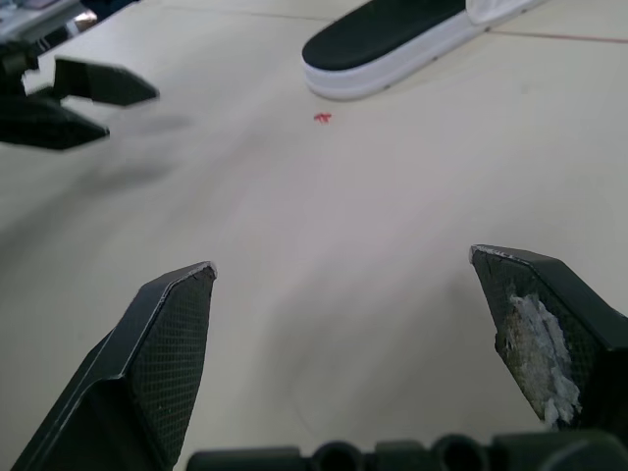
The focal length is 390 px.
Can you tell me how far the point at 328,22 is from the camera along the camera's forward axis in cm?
36.4

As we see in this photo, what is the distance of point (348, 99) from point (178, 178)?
12.9cm

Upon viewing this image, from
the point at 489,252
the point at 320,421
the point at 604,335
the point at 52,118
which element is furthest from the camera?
the point at 52,118

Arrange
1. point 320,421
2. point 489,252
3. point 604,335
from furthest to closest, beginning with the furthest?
point 320,421
point 489,252
point 604,335

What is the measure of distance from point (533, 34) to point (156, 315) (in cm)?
29.7

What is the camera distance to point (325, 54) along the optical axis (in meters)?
0.269

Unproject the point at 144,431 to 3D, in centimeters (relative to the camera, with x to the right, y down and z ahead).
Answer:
(-2.8, 3.1, 6.2)

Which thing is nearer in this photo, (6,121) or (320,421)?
(320,421)

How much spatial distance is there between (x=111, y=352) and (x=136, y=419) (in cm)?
1.1

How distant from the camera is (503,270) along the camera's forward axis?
0.084m

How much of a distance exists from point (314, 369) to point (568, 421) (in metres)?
0.094

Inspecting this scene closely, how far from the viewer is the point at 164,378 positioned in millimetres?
69

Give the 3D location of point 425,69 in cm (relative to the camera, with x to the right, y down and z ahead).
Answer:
(7.7, -11.9, 26.5)

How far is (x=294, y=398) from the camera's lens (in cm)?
14.0

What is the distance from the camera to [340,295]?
0.164 metres

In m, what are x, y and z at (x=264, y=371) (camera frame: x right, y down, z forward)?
(-0.020, 0.051, 0.149)

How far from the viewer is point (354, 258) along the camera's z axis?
0.571 feet

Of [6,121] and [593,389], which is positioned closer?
[593,389]

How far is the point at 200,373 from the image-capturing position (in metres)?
0.087

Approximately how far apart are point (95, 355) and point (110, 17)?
0.749 metres

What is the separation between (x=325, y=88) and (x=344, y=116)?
29 mm

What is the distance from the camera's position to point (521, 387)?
7.9 centimetres

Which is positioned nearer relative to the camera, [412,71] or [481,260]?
[481,260]
